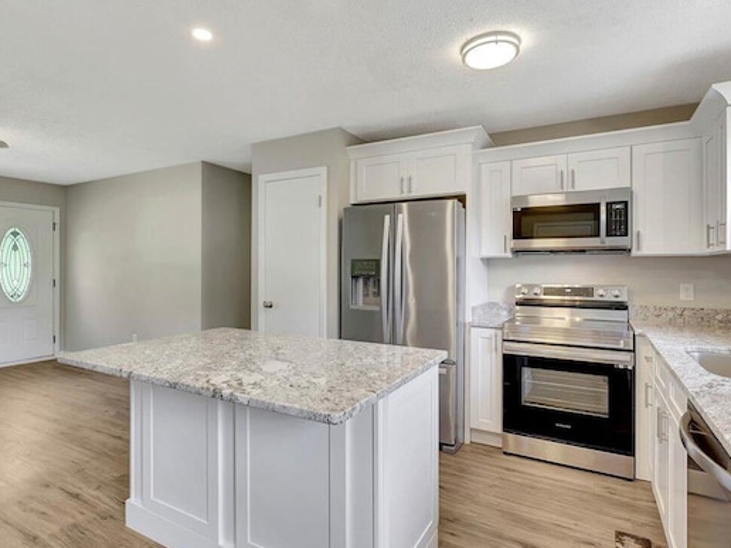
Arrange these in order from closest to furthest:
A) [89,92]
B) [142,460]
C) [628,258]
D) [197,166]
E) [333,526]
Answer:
[333,526]
[142,460]
[89,92]
[628,258]
[197,166]

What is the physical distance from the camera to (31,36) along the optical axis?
79.4 inches

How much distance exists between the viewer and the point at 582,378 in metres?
2.81

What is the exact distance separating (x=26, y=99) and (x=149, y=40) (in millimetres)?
1420

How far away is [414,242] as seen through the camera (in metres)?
3.13

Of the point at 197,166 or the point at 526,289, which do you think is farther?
the point at 197,166

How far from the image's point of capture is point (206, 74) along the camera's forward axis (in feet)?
8.17

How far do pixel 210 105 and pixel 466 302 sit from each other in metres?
2.35

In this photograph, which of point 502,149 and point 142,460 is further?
point 502,149

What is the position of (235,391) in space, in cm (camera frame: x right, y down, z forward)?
(-42, 37, 132)

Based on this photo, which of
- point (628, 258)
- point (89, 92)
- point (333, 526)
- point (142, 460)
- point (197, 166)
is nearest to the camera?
point (333, 526)

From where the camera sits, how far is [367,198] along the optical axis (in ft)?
11.6

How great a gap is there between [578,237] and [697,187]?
71 centimetres

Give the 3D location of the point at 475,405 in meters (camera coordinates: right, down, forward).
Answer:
(0.81, 0.99, 3.24)

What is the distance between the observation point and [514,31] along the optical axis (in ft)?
7.07

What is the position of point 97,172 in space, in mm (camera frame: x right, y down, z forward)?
(-3278, -1242, 4923)

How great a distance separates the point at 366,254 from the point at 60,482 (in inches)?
97.8

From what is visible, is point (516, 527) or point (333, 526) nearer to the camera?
point (333, 526)

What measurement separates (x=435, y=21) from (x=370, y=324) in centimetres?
203

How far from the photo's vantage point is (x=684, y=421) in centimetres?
144

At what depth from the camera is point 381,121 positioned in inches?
130

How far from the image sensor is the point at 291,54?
229 centimetres

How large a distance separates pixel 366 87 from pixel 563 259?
200 cm
